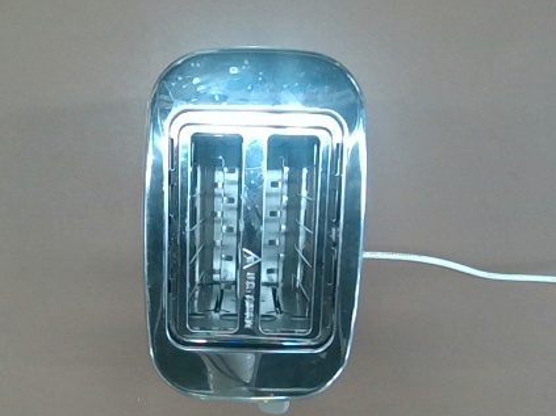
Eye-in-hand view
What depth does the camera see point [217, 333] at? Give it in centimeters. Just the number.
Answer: 35.5
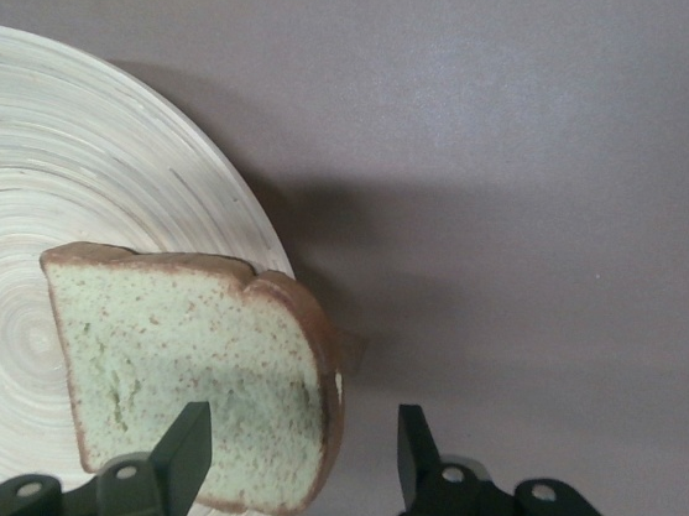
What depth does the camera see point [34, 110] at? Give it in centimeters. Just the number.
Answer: 20.1
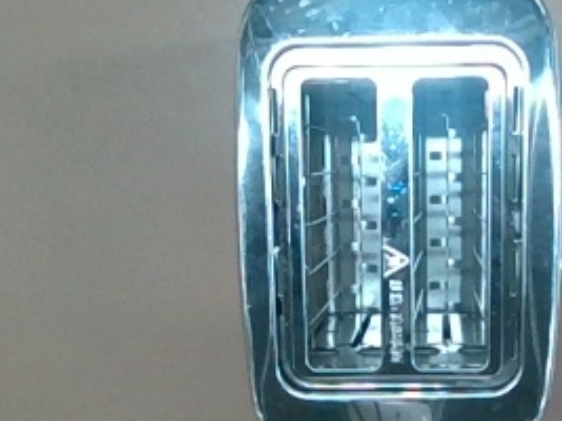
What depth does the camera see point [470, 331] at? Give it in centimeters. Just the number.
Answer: 46.3
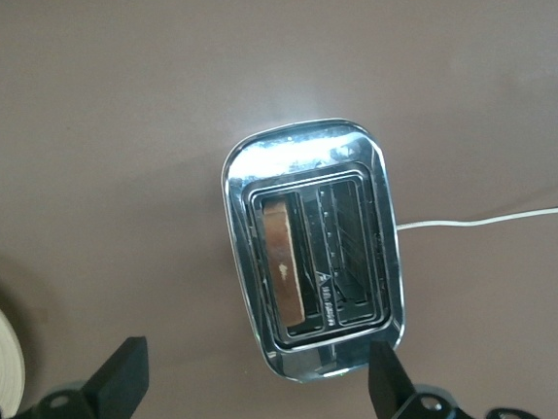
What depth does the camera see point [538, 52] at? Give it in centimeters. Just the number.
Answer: 51.9
